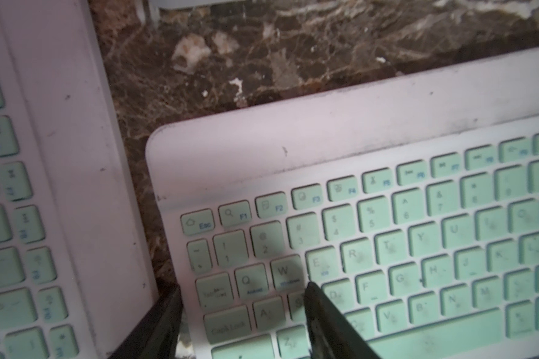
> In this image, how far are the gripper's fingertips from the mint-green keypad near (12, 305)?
94 mm
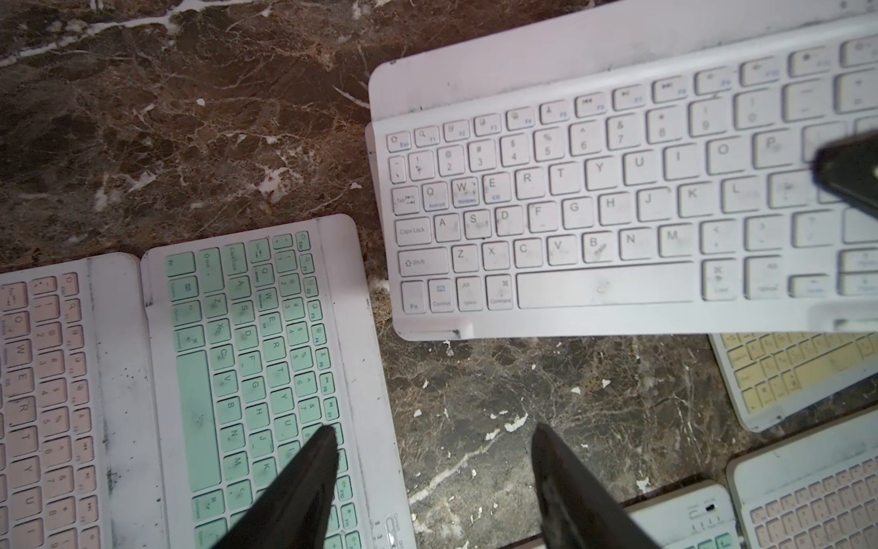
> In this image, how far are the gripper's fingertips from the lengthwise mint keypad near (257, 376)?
173 mm
